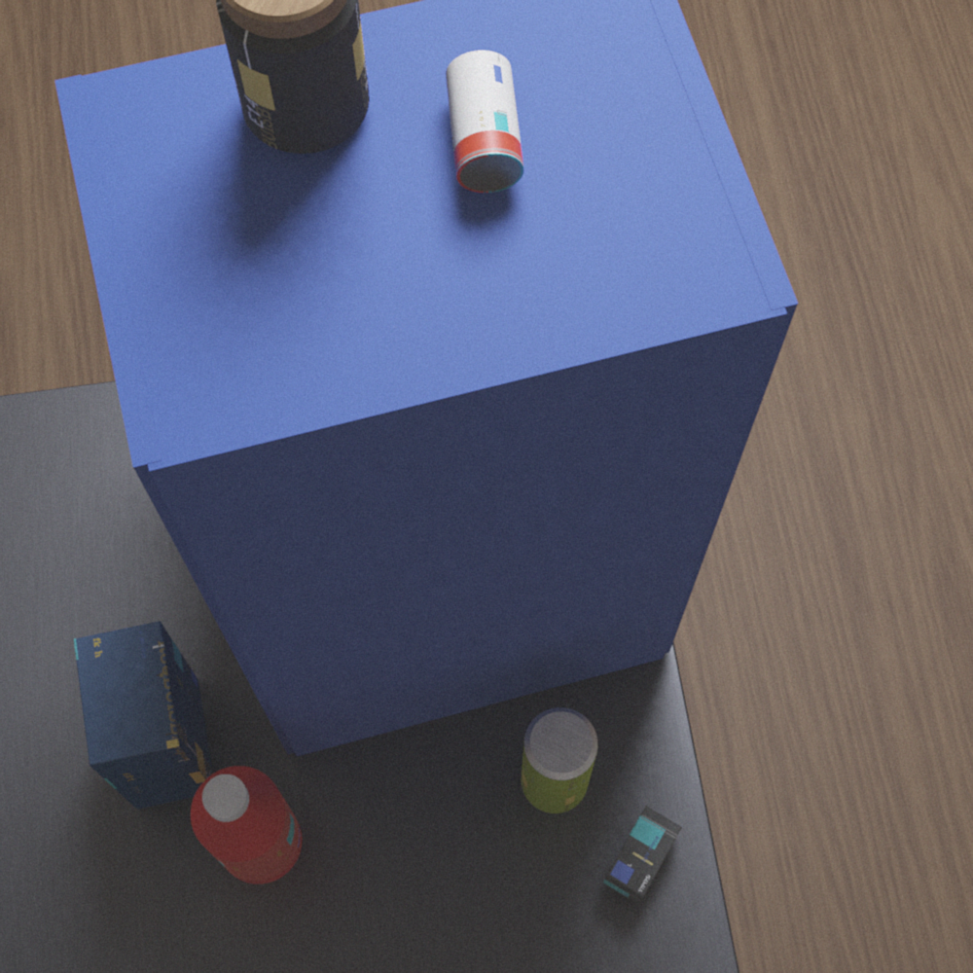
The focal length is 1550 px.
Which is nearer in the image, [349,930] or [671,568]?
[671,568]

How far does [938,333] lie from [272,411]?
1540 millimetres

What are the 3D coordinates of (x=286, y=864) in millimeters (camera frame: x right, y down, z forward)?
(-153, 290, 1193)

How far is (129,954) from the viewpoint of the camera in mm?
1191

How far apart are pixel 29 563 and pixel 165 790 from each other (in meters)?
0.247

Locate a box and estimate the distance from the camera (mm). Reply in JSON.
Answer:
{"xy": [142, 714], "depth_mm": 1100}

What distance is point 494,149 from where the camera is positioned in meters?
0.740

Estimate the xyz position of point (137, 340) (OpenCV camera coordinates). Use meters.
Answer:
(-0.166, -0.070, 0.738)

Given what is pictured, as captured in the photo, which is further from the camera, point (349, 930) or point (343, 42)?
point (349, 930)

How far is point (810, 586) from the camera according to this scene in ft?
6.381

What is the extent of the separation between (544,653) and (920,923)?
85.5cm

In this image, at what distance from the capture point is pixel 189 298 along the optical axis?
2.449 feet

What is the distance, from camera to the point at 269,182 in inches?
30.38

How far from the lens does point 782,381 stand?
6.741 ft

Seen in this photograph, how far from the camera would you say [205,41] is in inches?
89.42

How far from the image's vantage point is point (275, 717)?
1145 millimetres

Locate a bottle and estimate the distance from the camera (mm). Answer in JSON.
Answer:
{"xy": [246, 824], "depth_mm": 1080}

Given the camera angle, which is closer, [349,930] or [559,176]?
[559,176]

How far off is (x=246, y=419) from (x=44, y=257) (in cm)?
152.1
